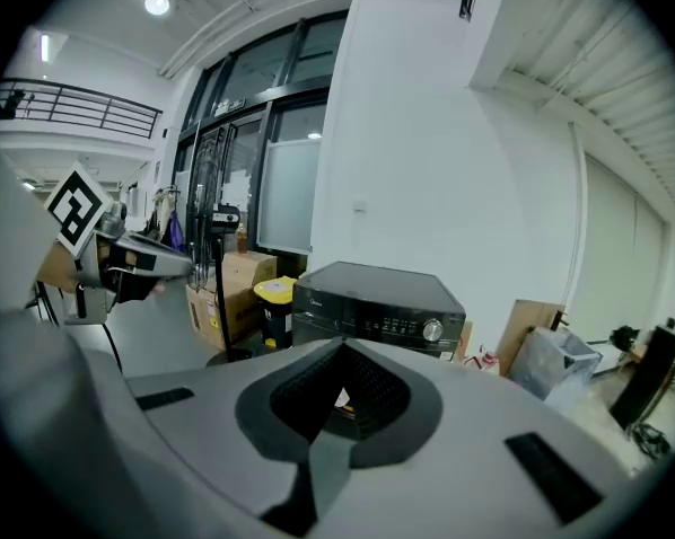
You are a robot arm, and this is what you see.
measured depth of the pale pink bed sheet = pale pink bed sheet not found
pixel of the silver knob = (435, 330)
pixel (226, 173) depth = 199.9 centimeters
farther from lens, pixel (317, 247) or pixel (307, 130) = pixel (307, 130)
